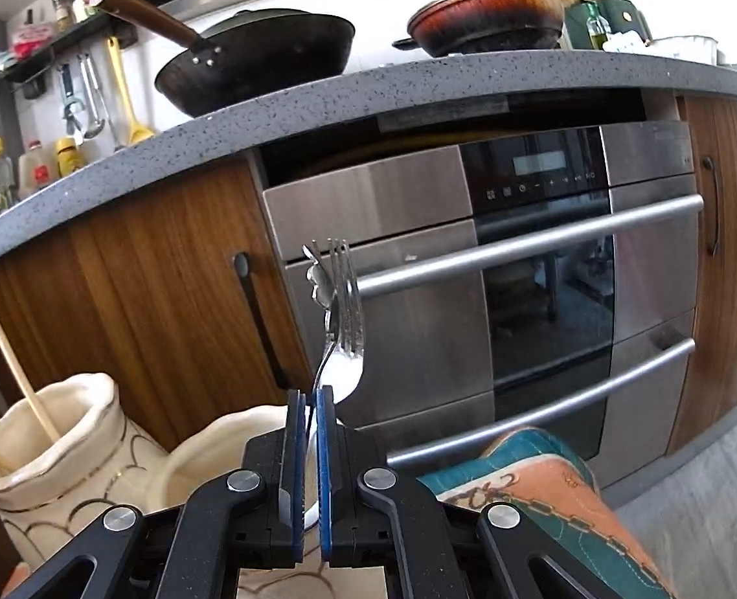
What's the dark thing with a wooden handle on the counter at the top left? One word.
Wok

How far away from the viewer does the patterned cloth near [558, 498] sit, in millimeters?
208

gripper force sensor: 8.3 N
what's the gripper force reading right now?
8.3 N

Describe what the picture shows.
A gripper holds cutlery above cream pots in a kitchen, with a stainless steel built-in appliance, wooden cabinets and pans on a grey speckled counter.

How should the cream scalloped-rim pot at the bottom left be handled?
Gently, it could chip or tip over

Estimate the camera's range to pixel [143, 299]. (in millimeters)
379

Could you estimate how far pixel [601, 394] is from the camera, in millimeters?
446

